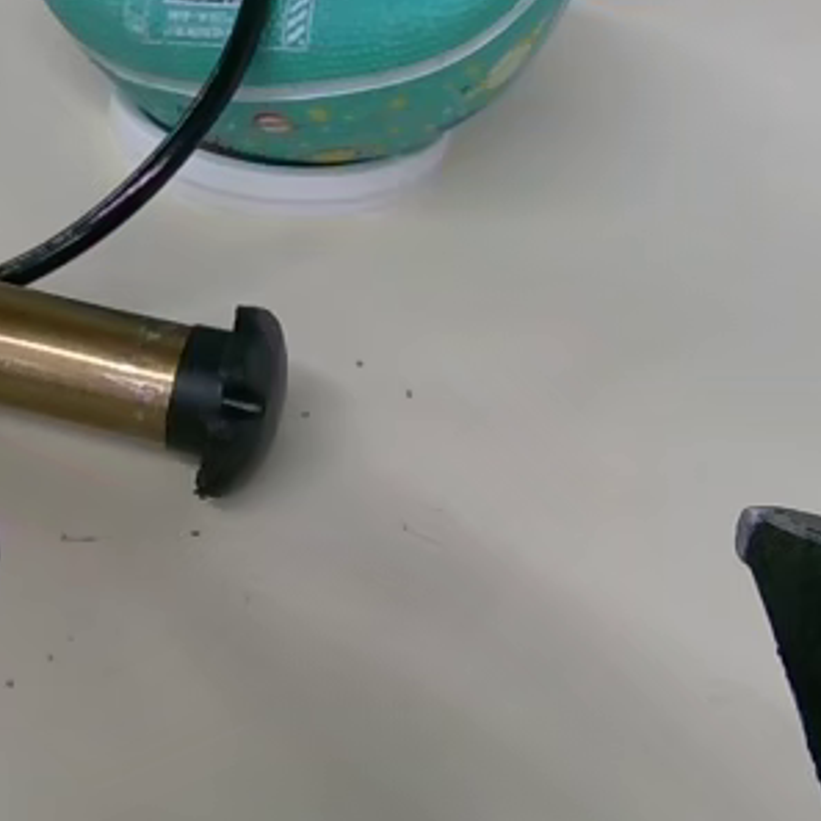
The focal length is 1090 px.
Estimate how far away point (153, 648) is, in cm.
22.8
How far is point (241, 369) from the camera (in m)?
0.241
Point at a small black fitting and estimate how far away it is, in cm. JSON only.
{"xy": [225, 410], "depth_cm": 23.9}
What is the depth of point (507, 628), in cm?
23.2
